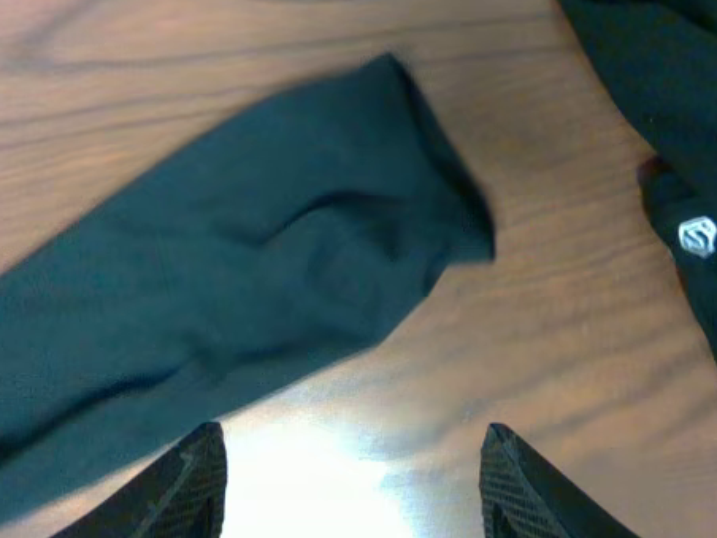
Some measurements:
**Question:** Is a small rightward camera yaw a good way to centre the black garment seen at (243, 270)?
**Answer:** No

**Question:** If one arm comes in from the left edge of the photo and another from the right, which arm is nearer to the black garment seen at (243, 270), left or right?
**Answer:** Left

